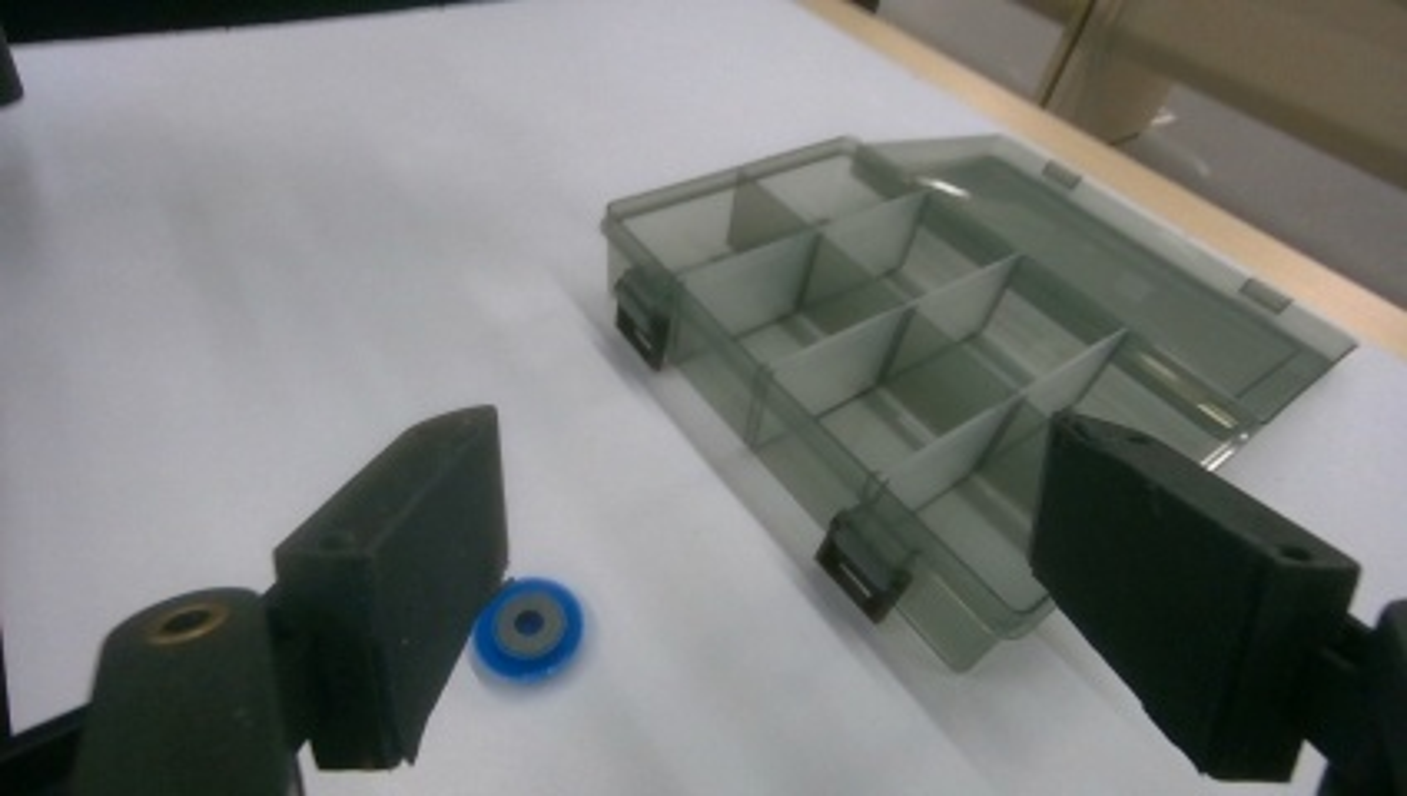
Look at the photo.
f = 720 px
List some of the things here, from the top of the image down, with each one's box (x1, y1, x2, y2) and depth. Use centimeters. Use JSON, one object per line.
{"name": "clear plastic compartment box", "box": [604, 136, 1354, 670], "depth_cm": 25.2}
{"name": "blue ring", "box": [471, 577, 584, 683], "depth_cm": 18.6}

